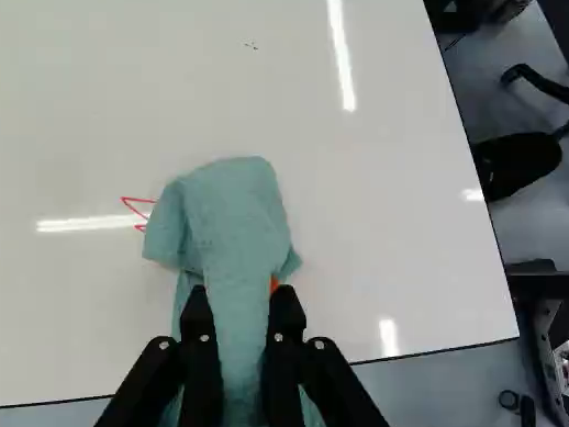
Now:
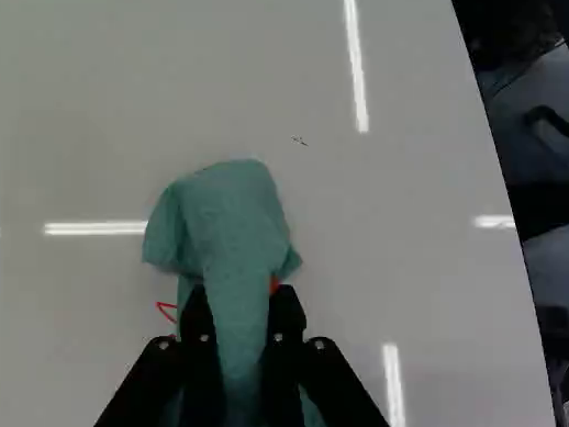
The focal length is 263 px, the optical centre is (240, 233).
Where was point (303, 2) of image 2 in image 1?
out of view
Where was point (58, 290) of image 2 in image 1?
[28, 191]
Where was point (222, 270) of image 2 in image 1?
moved
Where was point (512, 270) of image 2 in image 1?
[457, 154]
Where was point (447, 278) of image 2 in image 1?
[394, 163]
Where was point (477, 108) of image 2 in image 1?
[418, 14]
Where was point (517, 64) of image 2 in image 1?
[494, 25]
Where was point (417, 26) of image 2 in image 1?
out of view
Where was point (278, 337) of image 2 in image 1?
on the gripper
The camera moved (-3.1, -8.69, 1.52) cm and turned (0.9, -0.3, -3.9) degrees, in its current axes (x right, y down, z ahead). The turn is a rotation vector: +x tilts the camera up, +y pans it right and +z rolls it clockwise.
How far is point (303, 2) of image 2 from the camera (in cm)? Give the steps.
In image 1: out of view, so can't triangulate
Estimated depth ~ 26.5 cm
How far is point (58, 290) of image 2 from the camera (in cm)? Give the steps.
In image 1: (28, 191)
Lens distortion: small
With the camera's turn undone = (28, 191) rotated by (-0.9, 0.3, 3.9) degrees = (34, 181)
Shift in y = 181 - 290 = -109 px
Pixels from centre = 181 - 233 = -52 px
Depth = (focal length * move down - pixels from centre * move ahead) / shift = (263 * (-8.69) - (-52) * 1.52) / (-109) = (-2285.47 - (-79.04)) / (-109) = -2206.43 / (-109) = 20.2 cm
